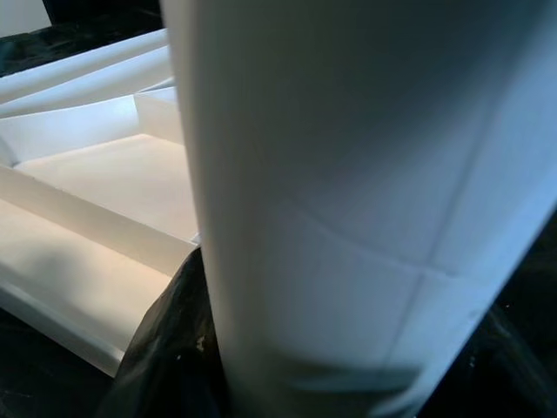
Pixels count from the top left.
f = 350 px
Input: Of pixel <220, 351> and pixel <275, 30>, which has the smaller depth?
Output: Pixel <275, 30>
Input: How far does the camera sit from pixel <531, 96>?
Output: 44 mm
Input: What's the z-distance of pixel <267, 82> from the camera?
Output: 43 mm
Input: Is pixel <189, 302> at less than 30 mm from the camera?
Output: No
